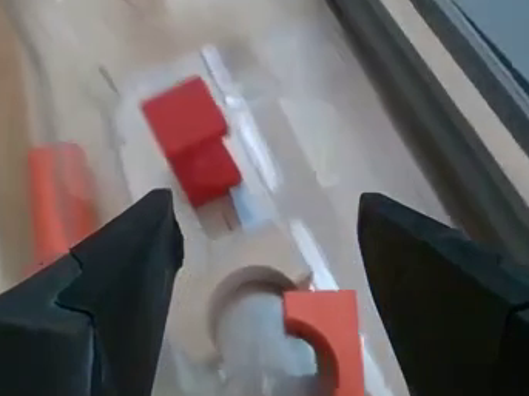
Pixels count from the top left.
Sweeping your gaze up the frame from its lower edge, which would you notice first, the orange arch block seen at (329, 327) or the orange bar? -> the orange arch block
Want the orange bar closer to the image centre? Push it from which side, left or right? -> left
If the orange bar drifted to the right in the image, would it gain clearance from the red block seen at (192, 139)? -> no
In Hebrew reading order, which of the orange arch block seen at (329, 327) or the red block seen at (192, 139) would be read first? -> the orange arch block
